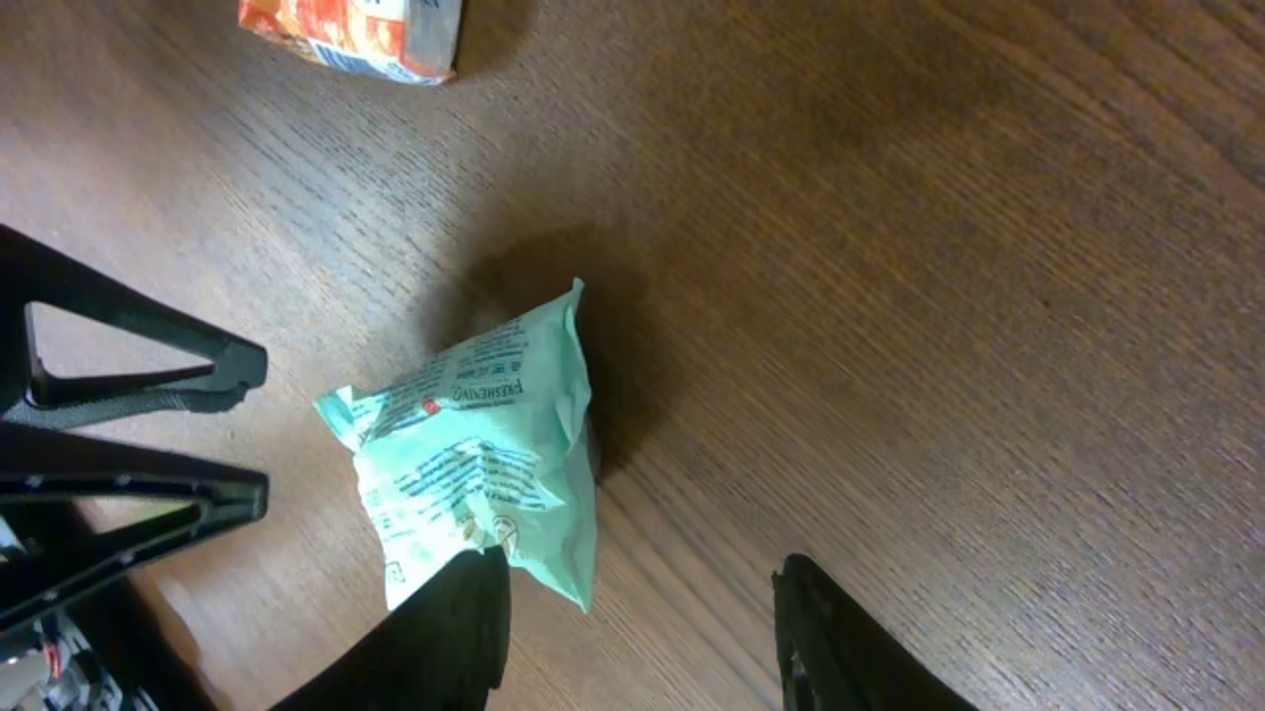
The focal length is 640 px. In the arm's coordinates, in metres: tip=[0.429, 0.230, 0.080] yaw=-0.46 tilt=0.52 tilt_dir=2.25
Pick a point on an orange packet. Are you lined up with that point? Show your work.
Orange packet: pixel (376, 38)
Going straight down, the gripper lands at: (778, 422)
Error right in the image: about -0.111 m
Error up in the image: about 0.101 m
Image right, in the arm's axes = (cos(yaw), sin(yaw)) = (cos(-0.46), sin(-0.46)) = (0.896, -0.444)
Image up, in the arm's axes = (-sin(yaw), cos(yaw)) = (0.444, 0.896)
Move = error right * image right + error up * image up = -0.111 * (0.896, -0.444) + 0.101 * (0.444, 0.896) = (-0.055, 0.140) m
Goal = tip + move = (0.429, 0.230) + (-0.055, 0.140) = (0.374, 0.370) m
Length of the move = sqrt((-0.055)^2 + 0.140^2) = 0.150 m
Lined up (within 0.02 m)? 0.150 >= 0.02, so no
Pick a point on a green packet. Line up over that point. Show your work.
Green packet: pixel (467, 437)
Going straight down, the gripper lands at: (778, 422)
Error right in the image: about -0.076 m
Error up in the image: about -0.006 m
Image right, in the arm's axes = (cos(yaw), sin(yaw)) = (cos(-0.46), sin(-0.46)) = (0.896, -0.444)
Image up, in the arm's axes = (-sin(yaw), cos(yaw)) = (0.444, 0.896)
Move = error right * image right + error up * image up = -0.076 * (0.896, -0.444) + (-0.006) * (0.444, 0.896) = (-0.071, 0.028) m
Goal = tip + move = (0.429, 0.230) + (-0.071, 0.028) = (0.358, 0.258) m
Length of the move = sqrt((-0.071)^2 + 0.028^2) = 0.076 m
Lined up before the move (within 0.02 m)? 0.076 >= 0.02, so no
